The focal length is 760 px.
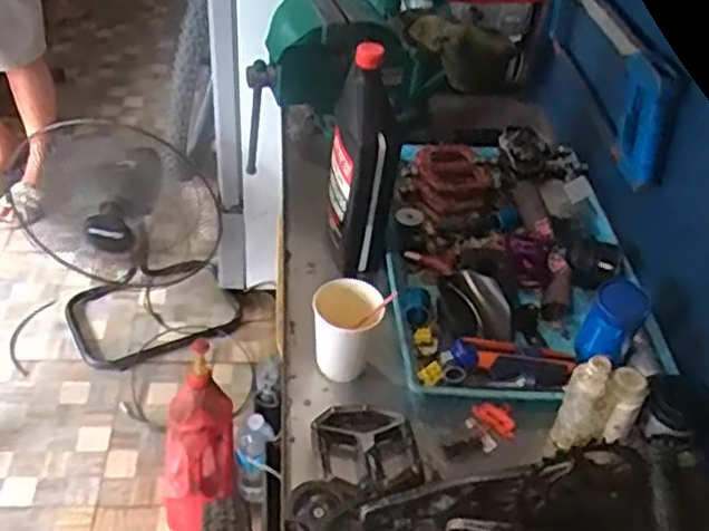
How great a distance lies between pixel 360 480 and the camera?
69.7cm

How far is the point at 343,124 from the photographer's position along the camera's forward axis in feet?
2.796

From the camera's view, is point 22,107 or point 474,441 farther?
point 22,107

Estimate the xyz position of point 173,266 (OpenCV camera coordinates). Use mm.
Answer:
(-515, 2, 2152)

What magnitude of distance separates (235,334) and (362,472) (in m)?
1.397

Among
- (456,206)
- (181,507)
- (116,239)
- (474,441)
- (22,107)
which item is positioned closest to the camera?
(474,441)

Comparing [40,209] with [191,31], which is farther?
[40,209]

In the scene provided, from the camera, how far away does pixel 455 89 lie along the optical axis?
119.2 cm

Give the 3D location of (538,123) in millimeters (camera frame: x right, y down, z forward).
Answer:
(305, -235, 1249)

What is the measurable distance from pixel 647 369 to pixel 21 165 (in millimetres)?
1980

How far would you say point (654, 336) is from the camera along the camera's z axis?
82.6cm

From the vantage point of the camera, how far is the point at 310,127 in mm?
1186

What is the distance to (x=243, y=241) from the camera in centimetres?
208.8

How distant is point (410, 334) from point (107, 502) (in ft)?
3.721

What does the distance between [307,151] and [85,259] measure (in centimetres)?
131.0

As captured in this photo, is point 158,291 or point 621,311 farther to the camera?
point 158,291

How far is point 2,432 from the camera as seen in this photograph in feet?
5.857

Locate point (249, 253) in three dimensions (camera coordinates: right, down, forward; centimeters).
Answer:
(-29.2, -3.2, 210.1)

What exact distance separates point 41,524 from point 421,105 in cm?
121.0

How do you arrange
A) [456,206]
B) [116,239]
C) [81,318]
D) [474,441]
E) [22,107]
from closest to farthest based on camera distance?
[474,441], [456,206], [116,239], [81,318], [22,107]

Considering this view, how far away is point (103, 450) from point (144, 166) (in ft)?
2.235

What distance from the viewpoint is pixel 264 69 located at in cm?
109.9

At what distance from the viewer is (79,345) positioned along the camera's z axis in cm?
201.7
